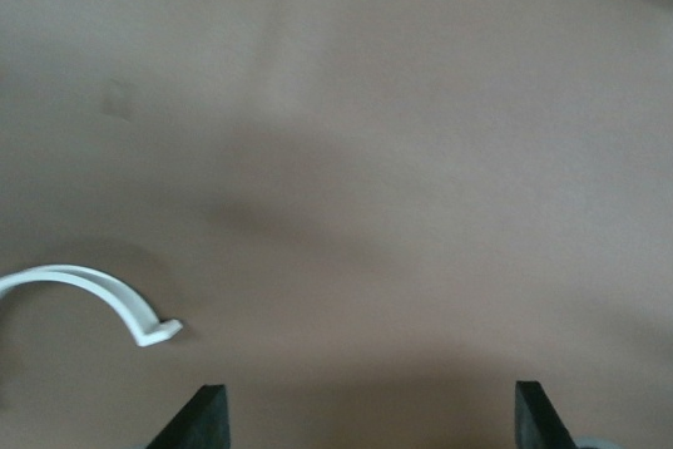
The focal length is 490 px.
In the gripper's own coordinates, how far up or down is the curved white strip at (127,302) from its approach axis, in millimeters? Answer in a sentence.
The up/down offset of the curved white strip at (127,302) from the tool axis, in the gripper's frame, is 37 millimeters down.
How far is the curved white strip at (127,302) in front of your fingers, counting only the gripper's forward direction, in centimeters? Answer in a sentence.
The approach depth from the fingertips to the curved white strip at (127,302) is about 23.5 centimeters.
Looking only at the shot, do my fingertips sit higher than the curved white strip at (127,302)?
No.
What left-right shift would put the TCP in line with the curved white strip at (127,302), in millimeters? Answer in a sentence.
The side-to-side move that centers the gripper on the curved white strip at (127,302) is 222 millimeters to the left.
